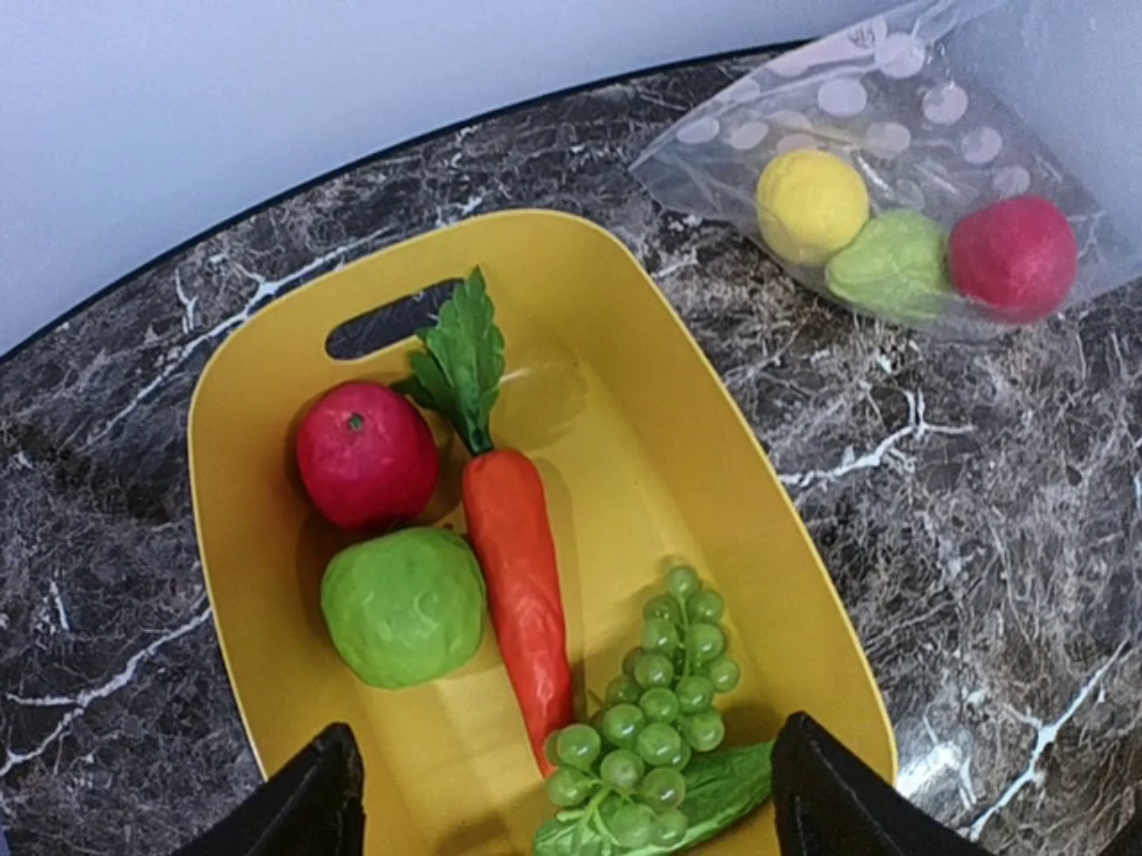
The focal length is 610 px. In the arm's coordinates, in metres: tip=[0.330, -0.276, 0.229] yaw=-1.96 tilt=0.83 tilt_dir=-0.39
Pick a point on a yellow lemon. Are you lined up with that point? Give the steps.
Yellow lemon: pixel (814, 173)
Spot straight below the gripper: (571, 710)
Gap right in the picture: about 0.146 m
Gap up in the picture: about 0.268 m
Picture right, in the arm's axes = (cos(yaw), sin(yaw)) = (cos(-1.96), sin(-1.96)) = (-0.379, -0.925)
Picture up, in the arm's axes = (-sin(yaw), cos(yaw)) = (0.925, -0.379)
Move = gap right * picture right + gap up * picture up = 0.146 * (-0.379, -0.925) + 0.268 * (0.925, -0.379) = (0.193, -0.237) m
Goal = tip + move = (0.330, -0.276) + (0.193, -0.237) = (0.523, -0.513) m
Length of the move = sqrt(0.193^2 + (-0.237)^2) = 0.306 m
Lined up (within 0.02 m)? 0.306 >= 0.02, so no
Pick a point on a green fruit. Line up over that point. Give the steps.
Green fruit: pixel (402, 592)
Spot straight below the gripper: (571, 710)
Gap right in the picture: about -0.069 m
Gap up in the picture: about 0.050 m
Picture right, in the arm's axes = (cos(yaw), sin(yaw)) = (cos(-1.96), sin(-1.96)) = (-0.379, -0.925)
Picture up, in the arm's axes = (-sin(yaw), cos(yaw)) = (0.925, -0.379)
Move = gap right * picture right + gap up * picture up = -0.069 * (-0.379, -0.925) + 0.050 * (0.925, -0.379) = (0.072, 0.045) m
Goal = tip + move = (0.330, -0.276) + (0.072, 0.045) = (0.402, -0.231) m
Length of the move = sqrt(0.072^2 + 0.045^2) = 0.085 m
Already lined up (within 0.02 m)? 0.085 >= 0.02, so no
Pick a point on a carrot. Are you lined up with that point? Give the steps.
Carrot: pixel (457, 370)
Spot straight below the gripper: (571, 710)
Gap right in the picture: about -0.051 m
Gap up in the picture: about 0.159 m
Picture right, in the arm's axes = (cos(yaw), sin(yaw)) = (cos(-1.96), sin(-1.96)) = (-0.379, -0.925)
Picture up, in the arm's axes = (-sin(yaw), cos(yaw)) = (0.925, -0.379)
Move = gap right * picture right + gap up * picture up = -0.051 * (-0.379, -0.925) + 0.159 * (0.925, -0.379) = (0.166, -0.013) m
Goal = tip + move = (0.330, -0.276) + (0.166, -0.013) = (0.496, -0.289) m
Length of the move = sqrt(0.166^2 + (-0.013)^2) = 0.167 m
Lined up (within 0.02 m)? 0.167 >= 0.02, so no
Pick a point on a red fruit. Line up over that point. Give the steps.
Red fruit: pixel (366, 446)
Spot straight below the gripper: (571, 710)
Gap right in the picture: about -0.093 m
Gap up in the picture: about 0.119 m
Picture right, in the arm's axes = (cos(yaw), sin(yaw)) = (cos(-1.96), sin(-1.96)) = (-0.379, -0.925)
Picture up, in the arm's axes = (-sin(yaw), cos(yaw)) = (0.925, -0.379)
Move = gap right * picture right + gap up * picture up = -0.093 * (-0.379, -0.925) + 0.119 * (0.925, -0.379) = (0.145, 0.041) m
Goal = tip + move = (0.330, -0.276) + (0.145, 0.041) = (0.475, -0.235) m
Length of the move = sqrt(0.145^2 + 0.041^2) = 0.151 m
Already lined up (within 0.02 m)? 0.151 >= 0.02, so no
